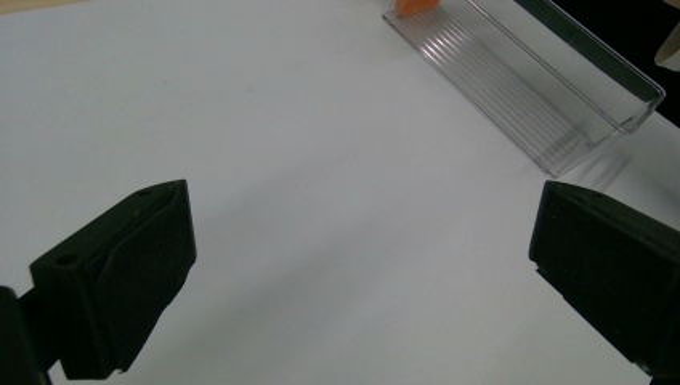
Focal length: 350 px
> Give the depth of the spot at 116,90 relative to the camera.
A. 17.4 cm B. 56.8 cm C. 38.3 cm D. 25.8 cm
D. 25.8 cm
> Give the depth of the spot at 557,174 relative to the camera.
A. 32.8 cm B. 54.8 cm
A. 32.8 cm
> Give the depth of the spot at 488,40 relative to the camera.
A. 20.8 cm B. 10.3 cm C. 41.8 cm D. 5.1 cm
C. 41.8 cm
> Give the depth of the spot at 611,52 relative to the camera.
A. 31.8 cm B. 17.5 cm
A. 31.8 cm
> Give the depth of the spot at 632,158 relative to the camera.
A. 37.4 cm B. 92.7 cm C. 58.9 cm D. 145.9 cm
A. 37.4 cm
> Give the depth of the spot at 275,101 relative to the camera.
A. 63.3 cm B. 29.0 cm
B. 29.0 cm
